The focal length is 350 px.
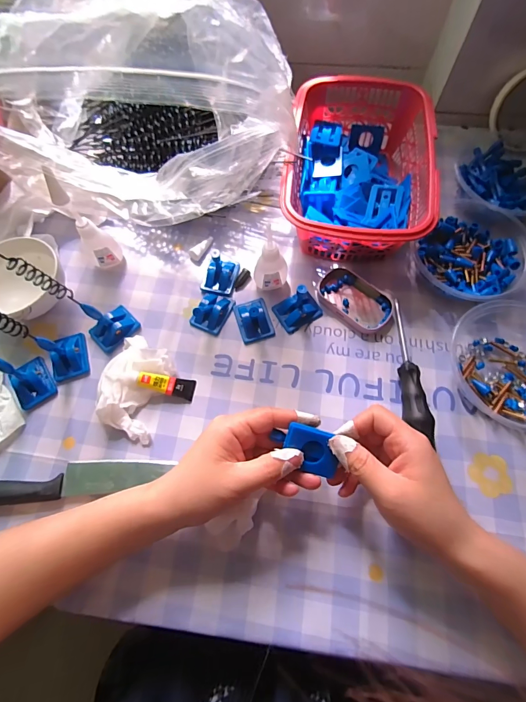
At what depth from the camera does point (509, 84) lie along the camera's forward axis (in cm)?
40.0

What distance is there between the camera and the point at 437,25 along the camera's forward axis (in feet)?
1.400

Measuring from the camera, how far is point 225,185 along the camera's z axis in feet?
0.974

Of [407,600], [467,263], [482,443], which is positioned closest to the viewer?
[407,600]

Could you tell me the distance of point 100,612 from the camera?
28.9 cm

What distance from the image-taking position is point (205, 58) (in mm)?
256

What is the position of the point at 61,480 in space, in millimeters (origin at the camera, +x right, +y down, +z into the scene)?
(-178, 113, 317)

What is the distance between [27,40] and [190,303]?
0.877 ft

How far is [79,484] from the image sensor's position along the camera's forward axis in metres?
0.318

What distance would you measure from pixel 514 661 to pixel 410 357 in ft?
0.768

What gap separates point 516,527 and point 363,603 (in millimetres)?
141

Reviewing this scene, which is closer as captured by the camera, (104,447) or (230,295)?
(104,447)

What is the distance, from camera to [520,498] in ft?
1.007

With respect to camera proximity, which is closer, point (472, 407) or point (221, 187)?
point (221, 187)

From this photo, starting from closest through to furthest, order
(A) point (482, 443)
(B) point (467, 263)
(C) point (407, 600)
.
1. (C) point (407, 600)
2. (A) point (482, 443)
3. (B) point (467, 263)

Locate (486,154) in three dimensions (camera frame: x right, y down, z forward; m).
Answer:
(0.260, -0.230, 0.397)

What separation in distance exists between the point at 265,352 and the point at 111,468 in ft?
0.588

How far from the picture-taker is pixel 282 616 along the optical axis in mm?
286

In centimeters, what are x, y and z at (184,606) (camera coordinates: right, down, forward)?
(-6.2, 20.0, 28.9)

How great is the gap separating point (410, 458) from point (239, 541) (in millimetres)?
157

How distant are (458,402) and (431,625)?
17.8 centimetres

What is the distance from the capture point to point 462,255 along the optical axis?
0.361 m

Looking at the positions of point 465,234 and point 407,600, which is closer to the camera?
point 407,600
